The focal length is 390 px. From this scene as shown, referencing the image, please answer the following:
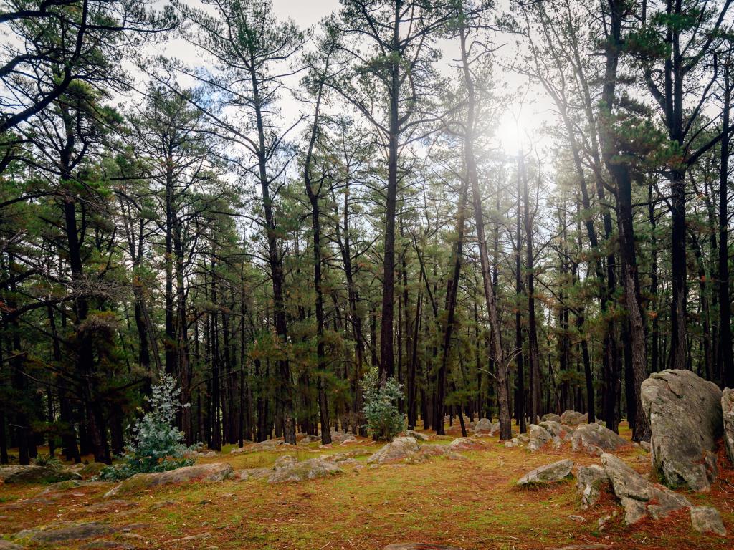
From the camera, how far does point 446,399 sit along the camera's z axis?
20.2 m

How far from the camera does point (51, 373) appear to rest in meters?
13.7

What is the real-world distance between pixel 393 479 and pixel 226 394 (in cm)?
3260

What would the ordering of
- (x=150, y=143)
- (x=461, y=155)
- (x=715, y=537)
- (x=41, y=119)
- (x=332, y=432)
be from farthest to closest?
(x=332, y=432)
(x=461, y=155)
(x=150, y=143)
(x=41, y=119)
(x=715, y=537)

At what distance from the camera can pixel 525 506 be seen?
489cm

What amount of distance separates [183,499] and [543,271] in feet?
49.5

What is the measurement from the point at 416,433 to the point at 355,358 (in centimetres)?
1219

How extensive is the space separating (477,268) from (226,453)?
1761 cm

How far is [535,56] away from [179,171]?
13.5m

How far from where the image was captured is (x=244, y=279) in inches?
723

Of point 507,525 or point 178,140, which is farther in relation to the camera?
point 178,140

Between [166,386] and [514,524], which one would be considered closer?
[514,524]

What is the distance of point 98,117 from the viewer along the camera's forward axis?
9.67 metres

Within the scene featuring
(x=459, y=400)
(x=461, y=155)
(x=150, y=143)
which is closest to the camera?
(x=150, y=143)

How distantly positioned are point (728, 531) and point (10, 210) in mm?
17925

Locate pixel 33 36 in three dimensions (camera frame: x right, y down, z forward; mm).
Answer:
(-7073, -5068, 8188)

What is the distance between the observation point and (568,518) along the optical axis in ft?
14.2

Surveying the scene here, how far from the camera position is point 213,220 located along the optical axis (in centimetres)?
1572

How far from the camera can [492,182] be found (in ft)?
60.5

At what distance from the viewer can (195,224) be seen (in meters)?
15.8

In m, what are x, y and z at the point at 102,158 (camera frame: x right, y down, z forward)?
(-9.49, -4.19, 13.88)

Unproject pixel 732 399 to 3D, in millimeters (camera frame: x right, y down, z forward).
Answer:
(5456, 1858, 5770)

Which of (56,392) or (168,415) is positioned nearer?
(168,415)
